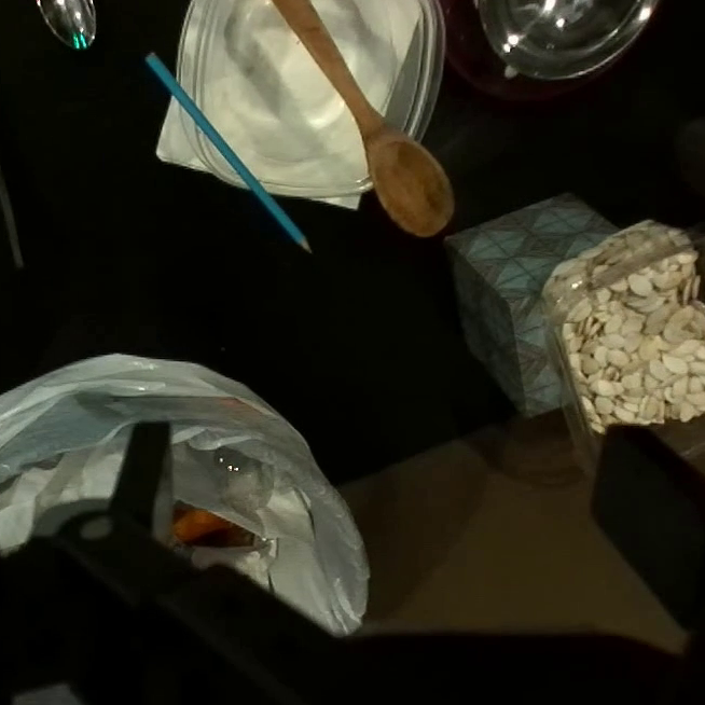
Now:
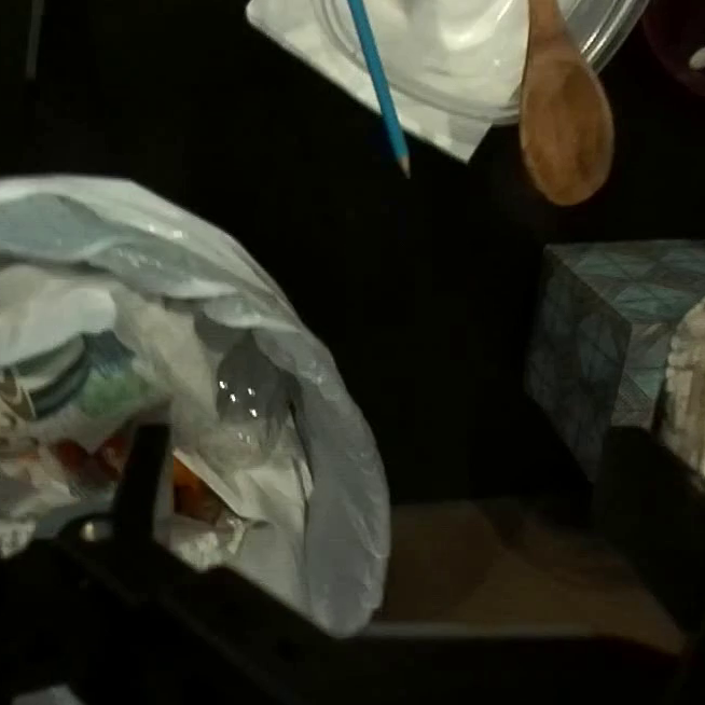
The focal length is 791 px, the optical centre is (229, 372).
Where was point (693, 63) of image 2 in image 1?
[506, 74]
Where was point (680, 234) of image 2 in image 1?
[547, 195]
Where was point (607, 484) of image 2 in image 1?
on the gripper
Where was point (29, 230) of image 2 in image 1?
[68, 437]
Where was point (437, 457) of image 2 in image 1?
[418, 416]
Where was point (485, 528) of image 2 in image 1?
[474, 458]
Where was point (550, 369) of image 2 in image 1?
[476, 332]
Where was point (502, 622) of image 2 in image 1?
[502, 530]
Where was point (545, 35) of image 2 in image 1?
[372, 130]
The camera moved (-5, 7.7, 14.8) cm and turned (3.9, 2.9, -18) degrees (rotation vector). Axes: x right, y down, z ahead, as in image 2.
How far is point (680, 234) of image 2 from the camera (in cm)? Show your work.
Same point in image 1: (547, 195)
Lens distortion: small
Without the rotation = (547, 195) rotated by (-3.9, -2.9, 18) degrees = (529, 350)
Disparity in x = 529 - 680 = -151 px
Pixels from centre = 529 - 229 = 300 px
Depth = (focal length * move right - pixels from centre * move ahead) / disparity = (791 * (-5) - 300 * 14.8) / (-151) = (-3955 - 4440) / (-151) = -8395 / (-151) = 55.6 cm
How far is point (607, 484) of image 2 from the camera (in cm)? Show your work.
Same point in image 1: it moves with the camera, so can't triangulate
Depth ~ 15.7 cm
